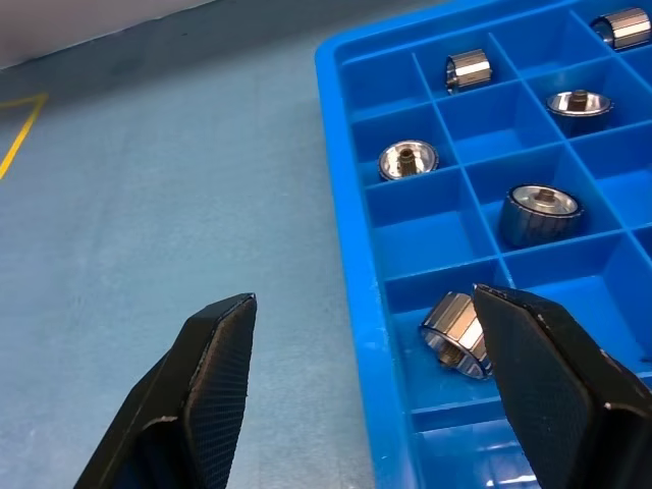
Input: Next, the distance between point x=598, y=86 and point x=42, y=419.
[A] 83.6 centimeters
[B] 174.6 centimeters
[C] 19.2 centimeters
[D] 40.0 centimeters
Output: [D]
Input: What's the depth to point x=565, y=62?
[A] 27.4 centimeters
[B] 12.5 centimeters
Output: [A]
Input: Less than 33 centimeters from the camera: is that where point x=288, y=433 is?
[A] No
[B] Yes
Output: [B]
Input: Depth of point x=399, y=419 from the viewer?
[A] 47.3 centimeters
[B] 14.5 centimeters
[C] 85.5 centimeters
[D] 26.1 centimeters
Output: [B]
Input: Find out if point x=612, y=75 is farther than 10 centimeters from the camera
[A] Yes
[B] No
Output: [A]
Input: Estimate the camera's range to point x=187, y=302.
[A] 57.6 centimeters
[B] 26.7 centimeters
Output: [B]
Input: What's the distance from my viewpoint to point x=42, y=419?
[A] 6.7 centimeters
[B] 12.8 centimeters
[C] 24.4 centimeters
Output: [C]
